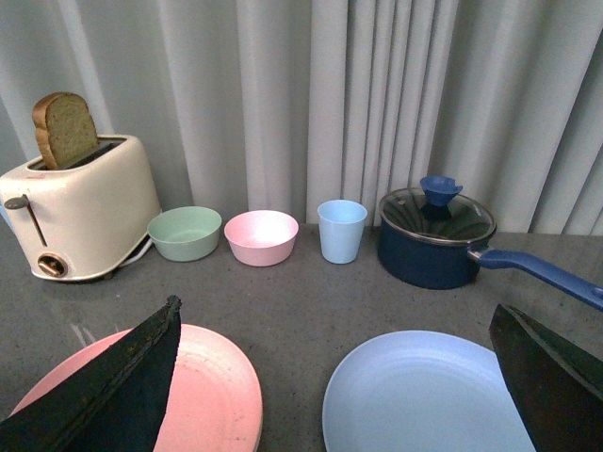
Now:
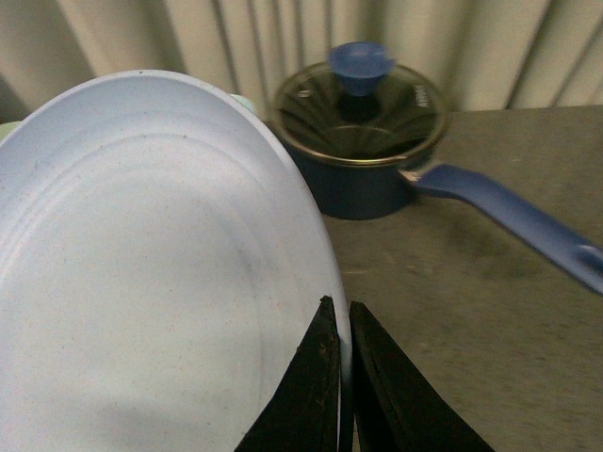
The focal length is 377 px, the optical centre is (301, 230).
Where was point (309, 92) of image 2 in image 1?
[403, 202]
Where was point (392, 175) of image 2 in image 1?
[461, 254]
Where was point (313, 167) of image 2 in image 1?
[410, 245]
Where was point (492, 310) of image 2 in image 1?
hidden
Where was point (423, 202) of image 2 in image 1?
[480, 283]
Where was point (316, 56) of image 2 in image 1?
[401, 185]
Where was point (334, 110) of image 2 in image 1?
[420, 212]
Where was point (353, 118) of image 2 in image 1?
[434, 219]
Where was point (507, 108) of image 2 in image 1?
[530, 232]
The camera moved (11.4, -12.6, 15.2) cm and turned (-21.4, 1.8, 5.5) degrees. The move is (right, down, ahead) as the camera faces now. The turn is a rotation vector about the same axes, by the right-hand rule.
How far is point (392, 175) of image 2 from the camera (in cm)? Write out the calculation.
Same point in image 1: (461, 254)
Lens distortion: small
Corrected for the turn = (461, 254) rotated by (21.4, -1.8, -5.5) degrees = (450, 94)
Shift in y = 94 - 175 = -81 px
Pixels from centre = 94 - 230 = -136 px
Depth = (focal length · move down - pixels from centre · move ahead) / shift = (377 · (-12.6) - (-136) · 15.2) / (-81) = (-4750.2 - (-2067.2)) / (-81) = -2683 / (-81) = 33.1 cm
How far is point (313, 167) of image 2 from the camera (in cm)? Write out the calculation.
Same point in image 1: (410, 245)
Lens distortion: small
Corrected for the turn = (410, 245) rotated by (21.4, -1.8, -5.5) degrees = (397, 89)
Shift in x = 397 - 313 = 84 px
Pixels from centre = 397 - 301 = 96 px
Depth = (focal length · move right - pixels from centre · move ahead) / shift = (377 · 11.4 - 96 · 15.2) / 84 = (4297.8 - 1459.2) / 84 = 2838.6 / 84 = 33.8 cm
